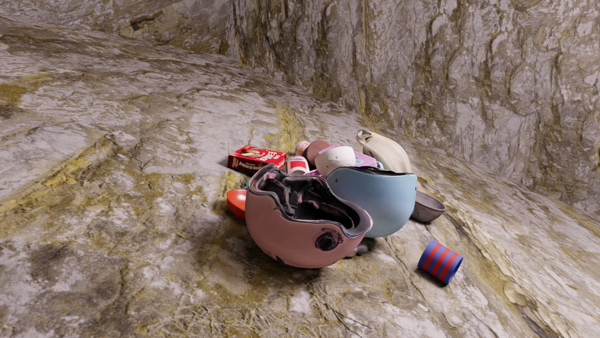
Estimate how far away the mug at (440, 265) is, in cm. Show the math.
Edges: (422, 252), (456, 272)
True size ≈ 9.2 cm
Apparent size = sqrt((456 - 422)^2 + (272 - 252)^2) = 39 px
Focal length ≈ 430 px
Distance = focal length * true size / apparent size = 430 * 9.2 / 39 = 101.4 cm
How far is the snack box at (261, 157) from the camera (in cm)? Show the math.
Edges: (228, 155), (284, 165)
True size ≈ 16.8 cm
Apparent size = sqrt((284 - 228)^2 + (165 - 155)^2) = 57 px
Distance = focal length * true size / apparent size = 430 * 16.8 / 57 = 126.7 cm
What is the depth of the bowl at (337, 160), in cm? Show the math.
Edges: (315, 166), (354, 151)
True size ≈ 10.5 cm
Apparent size = sqrt((354 - 315)^2 + (166 - 151)^2) = 42 px
Distance = focal length * true size / apparent size = 430 * 10.5 / 42 = 107.5 cm
